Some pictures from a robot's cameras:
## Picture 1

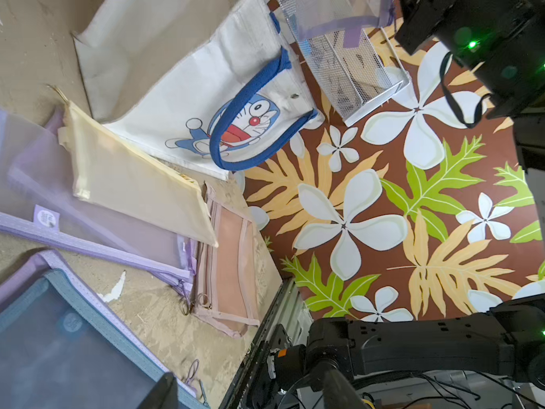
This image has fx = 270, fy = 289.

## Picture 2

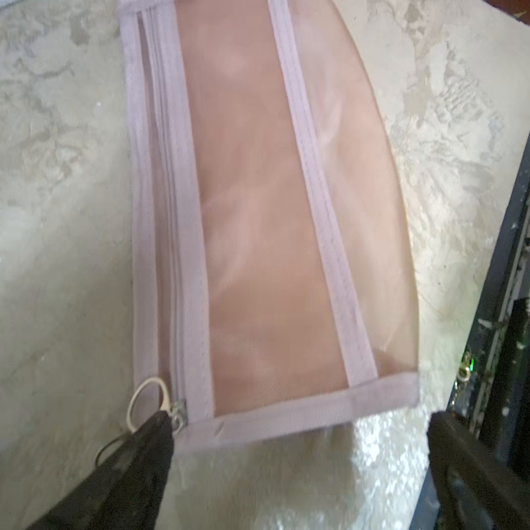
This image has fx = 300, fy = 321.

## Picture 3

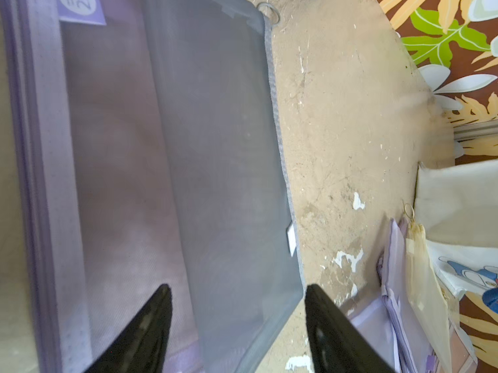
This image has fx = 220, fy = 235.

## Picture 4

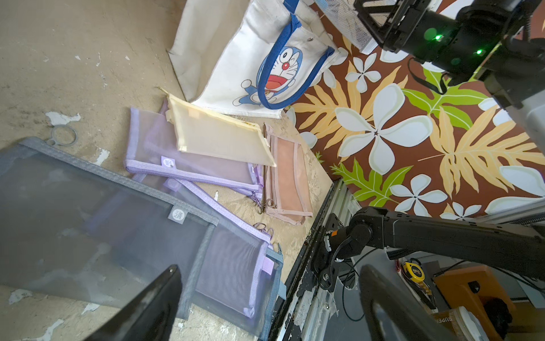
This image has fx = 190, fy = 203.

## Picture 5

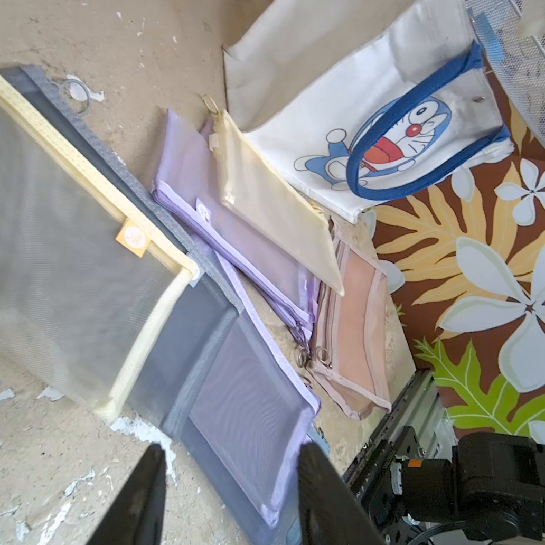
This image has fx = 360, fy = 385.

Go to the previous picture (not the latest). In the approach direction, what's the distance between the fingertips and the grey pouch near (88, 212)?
Along the tool axis, the grey pouch near (88, 212) sits beyond the tool tip by 10.7 cm.

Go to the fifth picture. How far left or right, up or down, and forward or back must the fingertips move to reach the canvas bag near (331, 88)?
The hand-frame displacement from the fingertips to the canvas bag near (331, 88) is 10.0 cm to the right, 7.3 cm up and 33.4 cm forward.

